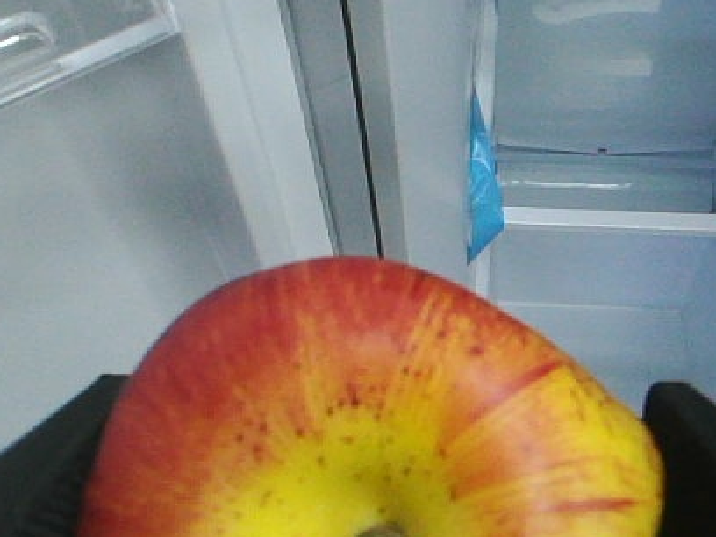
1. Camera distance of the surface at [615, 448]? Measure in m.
0.094 m
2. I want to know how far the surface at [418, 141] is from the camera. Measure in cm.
44.1 cm
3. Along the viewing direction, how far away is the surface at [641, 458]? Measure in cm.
9.5 cm
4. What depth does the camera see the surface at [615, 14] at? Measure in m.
0.928 m
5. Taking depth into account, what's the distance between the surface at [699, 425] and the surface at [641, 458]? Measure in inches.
0.5 in
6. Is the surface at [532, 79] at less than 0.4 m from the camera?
nope
